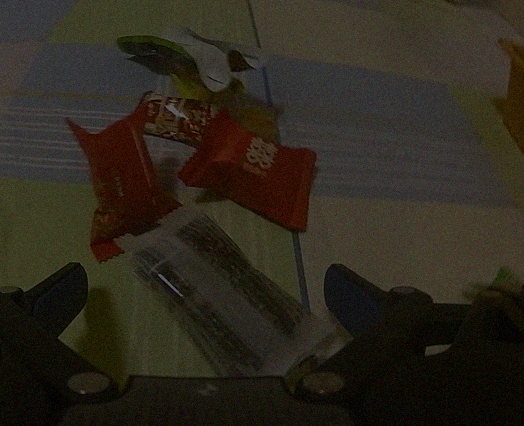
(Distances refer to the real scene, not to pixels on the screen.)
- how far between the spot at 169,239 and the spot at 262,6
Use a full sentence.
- As the crow flies, the spot at 169,239 to the spot at 262,6 is 304 mm.
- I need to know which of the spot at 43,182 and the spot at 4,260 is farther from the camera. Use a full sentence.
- In terms of distance to the camera, between the spot at 43,182 and the spot at 4,260 the larger belongs to the spot at 43,182.
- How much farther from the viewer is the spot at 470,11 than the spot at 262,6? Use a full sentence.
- How much farther the spot at 470,11 is than the spot at 262,6 from the camera: 143 mm.
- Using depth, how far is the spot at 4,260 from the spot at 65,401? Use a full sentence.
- The spot at 4,260 and the spot at 65,401 are 131 mm apart.
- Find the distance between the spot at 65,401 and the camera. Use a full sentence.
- The scene depth at the spot at 65,401 is 56 mm.
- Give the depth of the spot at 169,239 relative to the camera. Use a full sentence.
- The spot at 169,239 appears at a camera distance of 162 mm.
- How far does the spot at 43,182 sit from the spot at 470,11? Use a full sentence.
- The distance separating the spot at 470,11 and the spot at 43,182 is roughly 625 mm.
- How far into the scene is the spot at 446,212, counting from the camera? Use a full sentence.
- From the viewpoint of this photo, the spot at 446,212 is 231 mm away.
